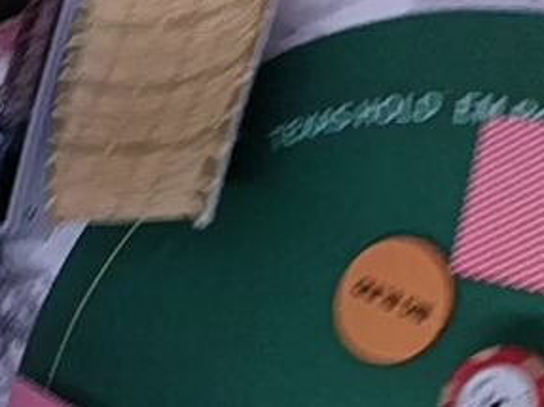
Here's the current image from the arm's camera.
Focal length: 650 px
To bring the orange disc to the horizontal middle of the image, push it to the left.
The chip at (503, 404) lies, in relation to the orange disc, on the right side of it in the image.
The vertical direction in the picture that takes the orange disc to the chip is down.
